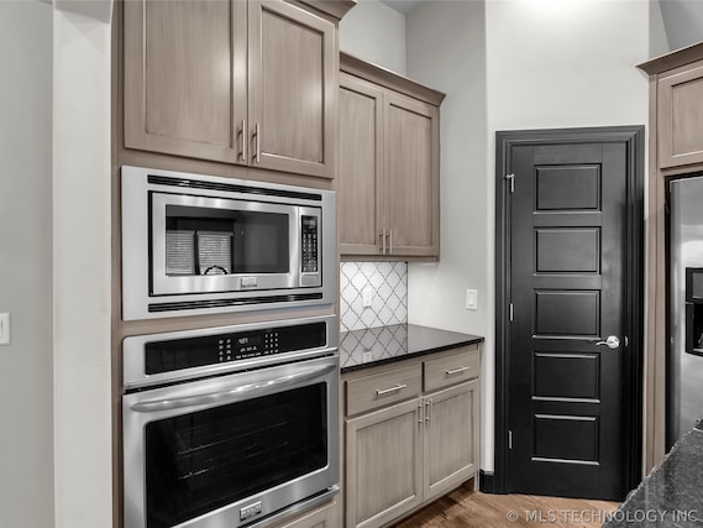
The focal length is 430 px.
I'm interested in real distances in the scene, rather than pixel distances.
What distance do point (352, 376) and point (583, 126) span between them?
2008mm

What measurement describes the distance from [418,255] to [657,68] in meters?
1.55

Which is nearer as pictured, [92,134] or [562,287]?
[92,134]

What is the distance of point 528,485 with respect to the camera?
8.67ft

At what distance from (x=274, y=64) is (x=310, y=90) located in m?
0.18

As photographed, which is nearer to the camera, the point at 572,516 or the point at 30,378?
the point at 30,378

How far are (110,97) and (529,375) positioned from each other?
255 cm

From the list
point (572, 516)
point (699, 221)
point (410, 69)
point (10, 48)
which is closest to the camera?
point (10, 48)

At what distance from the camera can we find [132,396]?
137cm

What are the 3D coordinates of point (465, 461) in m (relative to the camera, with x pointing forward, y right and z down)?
(2.59, 0.68, 1.19)

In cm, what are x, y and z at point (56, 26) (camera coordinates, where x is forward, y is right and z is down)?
(126, -86, -69)

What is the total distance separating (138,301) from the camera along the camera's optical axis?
4.54ft

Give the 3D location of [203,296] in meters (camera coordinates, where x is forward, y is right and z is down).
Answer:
(1.52, -0.52, 0.11)

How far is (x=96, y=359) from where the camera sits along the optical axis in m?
1.32

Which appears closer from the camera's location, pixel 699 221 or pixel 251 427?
pixel 251 427

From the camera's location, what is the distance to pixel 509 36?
2696 mm

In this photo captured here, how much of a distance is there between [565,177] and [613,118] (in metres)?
0.44

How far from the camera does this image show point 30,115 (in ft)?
5.16

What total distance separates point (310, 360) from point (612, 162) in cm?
208

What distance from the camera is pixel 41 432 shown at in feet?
5.28

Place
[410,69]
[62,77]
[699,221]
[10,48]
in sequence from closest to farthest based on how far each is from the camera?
[62,77], [10,48], [699,221], [410,69]

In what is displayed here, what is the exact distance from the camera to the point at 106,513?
133 centimetres

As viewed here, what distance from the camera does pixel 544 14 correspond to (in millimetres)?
2648
